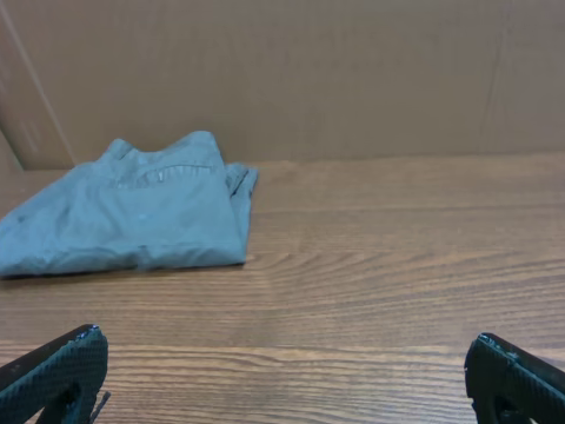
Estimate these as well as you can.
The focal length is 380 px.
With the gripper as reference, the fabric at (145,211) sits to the left.
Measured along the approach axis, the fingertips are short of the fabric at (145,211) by thirteen inches.
